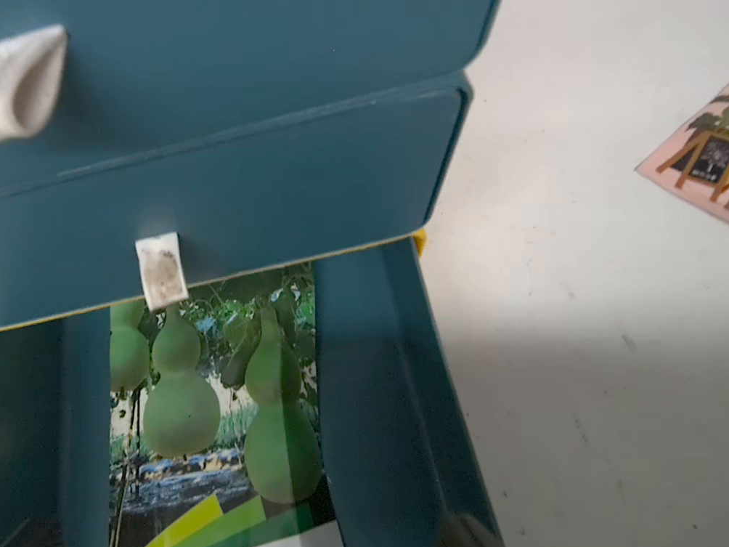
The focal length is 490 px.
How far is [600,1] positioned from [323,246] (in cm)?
29.5

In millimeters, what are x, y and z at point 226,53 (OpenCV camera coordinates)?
(-27, -40, 90)

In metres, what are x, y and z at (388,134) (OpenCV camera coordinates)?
(0.005, -0.032, 0.125)

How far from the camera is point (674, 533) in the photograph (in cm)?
23.9

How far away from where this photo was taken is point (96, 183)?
0.108 meters

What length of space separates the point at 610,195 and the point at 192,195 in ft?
0.811

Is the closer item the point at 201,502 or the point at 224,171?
the point at 224,171

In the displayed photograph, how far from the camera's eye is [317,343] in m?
0.252

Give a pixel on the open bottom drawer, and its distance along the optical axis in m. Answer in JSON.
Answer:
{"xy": [397, 434], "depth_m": 0.240}

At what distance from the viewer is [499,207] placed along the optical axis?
293 mm

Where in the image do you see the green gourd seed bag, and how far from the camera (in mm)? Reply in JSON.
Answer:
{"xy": [224, 473], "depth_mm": 222}

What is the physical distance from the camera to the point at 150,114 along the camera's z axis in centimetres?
9.5

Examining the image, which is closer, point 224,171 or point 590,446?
point 224,171

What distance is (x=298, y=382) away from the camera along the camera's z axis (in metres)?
0.241

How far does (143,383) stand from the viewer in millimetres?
230

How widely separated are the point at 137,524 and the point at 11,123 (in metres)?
0.201

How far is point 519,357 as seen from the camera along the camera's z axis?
0.261 m

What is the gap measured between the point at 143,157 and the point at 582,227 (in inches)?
9.68

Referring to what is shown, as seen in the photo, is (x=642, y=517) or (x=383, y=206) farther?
(x=642, y=517)
